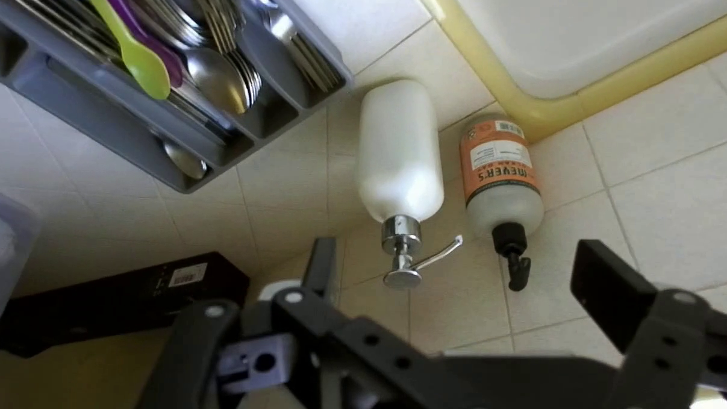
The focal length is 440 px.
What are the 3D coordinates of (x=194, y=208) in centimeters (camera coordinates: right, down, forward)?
(-22.2, 0.5, 58.6)

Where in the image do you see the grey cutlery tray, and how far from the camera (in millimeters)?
(82, 105), 437 millimeters

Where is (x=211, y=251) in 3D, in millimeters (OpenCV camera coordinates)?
(-227, 70, 666)

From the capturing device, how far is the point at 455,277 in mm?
447

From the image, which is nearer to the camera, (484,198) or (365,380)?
(365,380)

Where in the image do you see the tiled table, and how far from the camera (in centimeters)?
(691,168), 34.7 centimeters

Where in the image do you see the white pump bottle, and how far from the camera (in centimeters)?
(399, 148), 35.3 centimeters

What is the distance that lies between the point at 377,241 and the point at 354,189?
0.238 ft

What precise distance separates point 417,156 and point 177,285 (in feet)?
1.507

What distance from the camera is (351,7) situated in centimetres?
37.0

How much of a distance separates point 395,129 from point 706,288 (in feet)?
0.820

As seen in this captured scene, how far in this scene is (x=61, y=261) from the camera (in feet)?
2.341

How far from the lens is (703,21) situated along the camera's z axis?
38.2 centimetres

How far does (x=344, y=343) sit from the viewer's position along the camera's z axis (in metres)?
0.089

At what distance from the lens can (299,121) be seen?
0.409 metres

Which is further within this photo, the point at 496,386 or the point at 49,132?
the point at 49,132

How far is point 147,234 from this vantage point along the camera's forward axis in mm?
641

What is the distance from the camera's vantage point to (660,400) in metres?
0.072

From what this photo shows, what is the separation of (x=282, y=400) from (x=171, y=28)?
416 mm

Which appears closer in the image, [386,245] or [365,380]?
[365,380]
